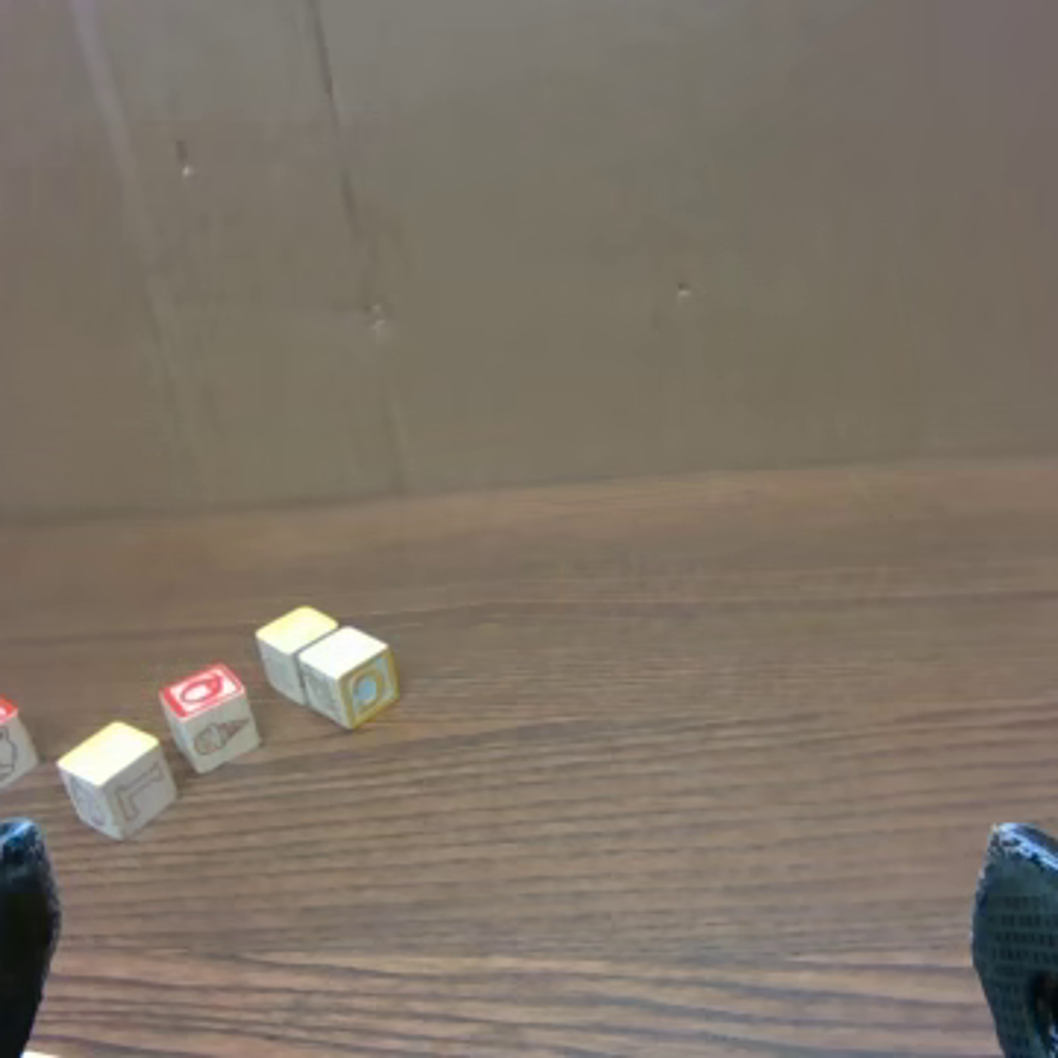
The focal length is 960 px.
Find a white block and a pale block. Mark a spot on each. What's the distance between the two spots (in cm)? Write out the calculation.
White block: at (207, 700), depth ≈ 40.7 cm
Pale block: at (116, 774), depth ≈ 37.0 cm
Offset in the image plane ≈ 3.3 cm
Depth offset = 40.7 - 37.0 = 3.7 cm
Straight-line distance = sqrt(offset in the image plane^2 + depth offset^2) = sqrt(3.3^2 + 3.7^2) = 5.0 cm
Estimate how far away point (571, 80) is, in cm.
53.3
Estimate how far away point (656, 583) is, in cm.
50.3
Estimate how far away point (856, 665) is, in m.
0.418
